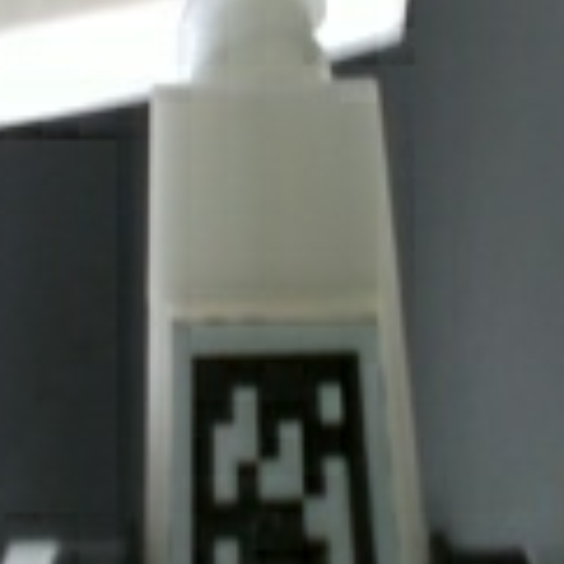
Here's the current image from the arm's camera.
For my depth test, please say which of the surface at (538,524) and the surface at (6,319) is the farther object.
surface at (538,524)
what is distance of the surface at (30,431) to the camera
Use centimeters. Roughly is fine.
34
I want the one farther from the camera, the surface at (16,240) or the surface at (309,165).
surface at (16,240)
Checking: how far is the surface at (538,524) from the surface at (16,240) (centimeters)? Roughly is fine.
32
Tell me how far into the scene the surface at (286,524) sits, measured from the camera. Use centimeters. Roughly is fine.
8
